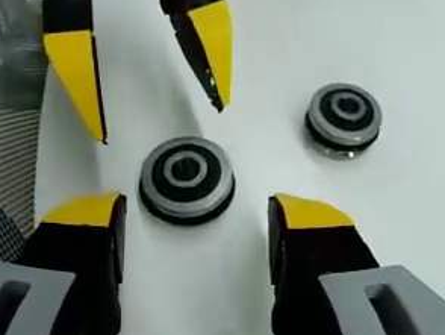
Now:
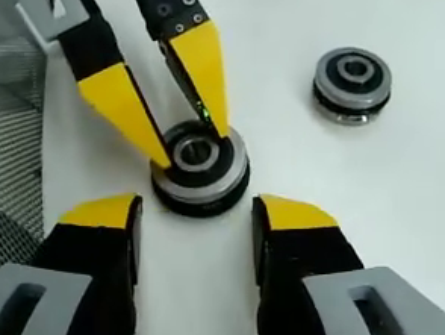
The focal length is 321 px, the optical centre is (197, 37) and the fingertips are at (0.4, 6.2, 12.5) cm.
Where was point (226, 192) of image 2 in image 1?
[211, 208]
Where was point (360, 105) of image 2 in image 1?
[349, 142]
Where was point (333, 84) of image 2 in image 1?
[325, 118]
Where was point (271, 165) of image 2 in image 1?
[258, 187]
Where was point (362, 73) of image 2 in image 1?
[354, 111]
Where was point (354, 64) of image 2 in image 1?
[348, 101]
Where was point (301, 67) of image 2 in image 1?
[297, 96]
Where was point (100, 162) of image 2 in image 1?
[94, 169]
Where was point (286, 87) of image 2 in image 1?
[280, 113]
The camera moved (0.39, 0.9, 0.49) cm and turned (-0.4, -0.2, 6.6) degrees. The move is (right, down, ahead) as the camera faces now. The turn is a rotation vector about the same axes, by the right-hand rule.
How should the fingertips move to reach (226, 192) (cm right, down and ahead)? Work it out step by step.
In image 1: (211, 208)
Lens distortion: too large to triangulate
Depth by eye ≈ 11.7 cm
Right of the camera ≈ 1.2 cm
Down from the camera ≈ 6.2 cm
From the fingertips = (right, down, depth) − fingertips = (1.2, 6.2, 11.7) − (0.4, 6.2, 12.5) = (0.8, 0.0, -0.8) cm
Between the fingers? yes
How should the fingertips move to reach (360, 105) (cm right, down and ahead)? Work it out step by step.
In image 1: (349, 142)
Lens distortion: too large to triangulate
Depth by eye ≈ 13.5 cm
Right of the camera ≈ 7.7 cm
Down from the camera ≈ 3.2 cm
From the fingertips = (right, down, depth) − fingertips = (7.7, 3.2, 13.5) − (0.4, 6.2, 12.5) = (7.3, -3.0, 1.0) cm
Between the fingers? no
